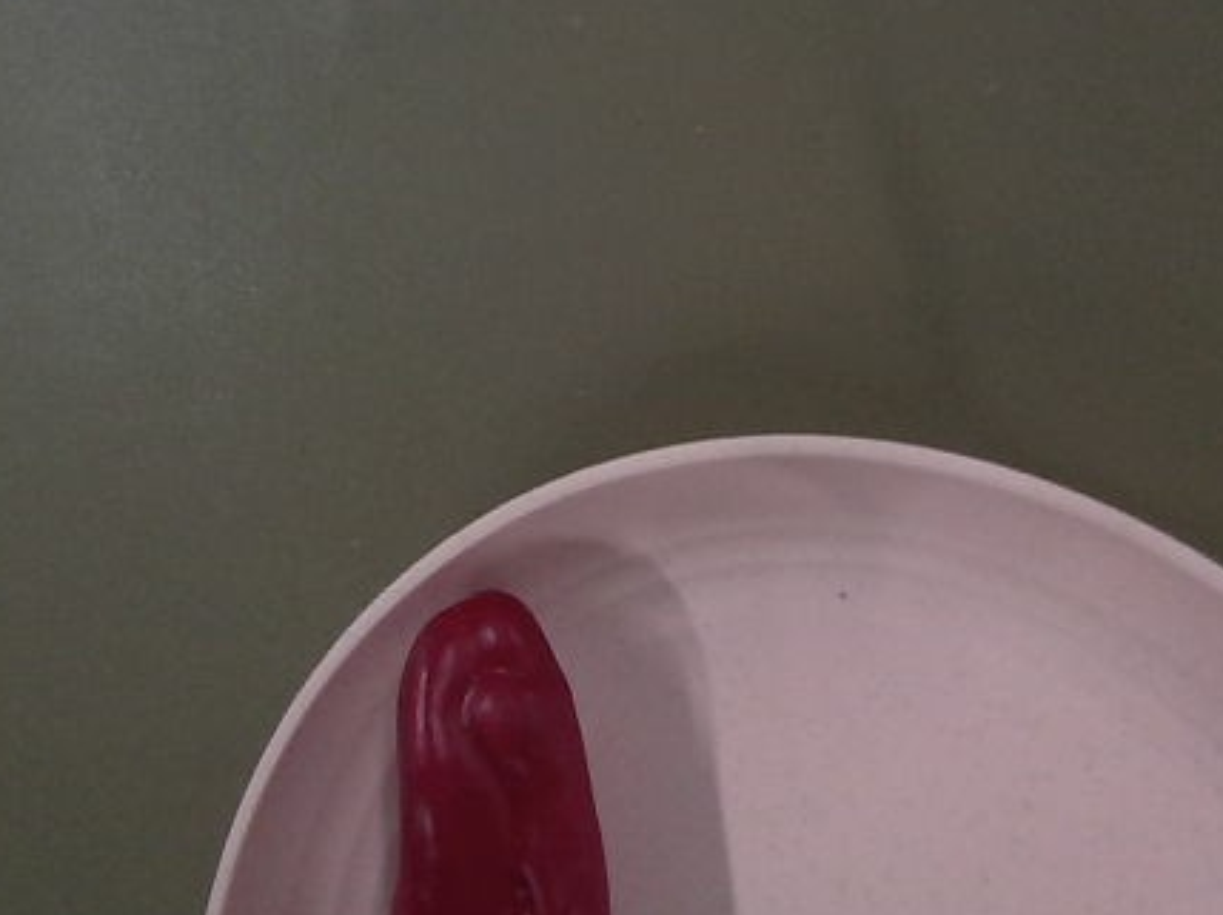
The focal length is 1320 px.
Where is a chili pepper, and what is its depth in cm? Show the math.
Location: (503, 862)
Edge pixels: (400, 779), (588, 779)
Size in pixels = 588 - 400 = 188 px
Actual size: about 2.9 cm
Depth = focal length * actual size / size in pixels = 1320 * 2.9 / 188 = 20.4 cm
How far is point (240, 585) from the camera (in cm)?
26.1
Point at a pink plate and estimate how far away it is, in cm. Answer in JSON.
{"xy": [927, 714], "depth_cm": 20.7}
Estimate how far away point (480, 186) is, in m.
0.253
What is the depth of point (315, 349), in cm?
26.2
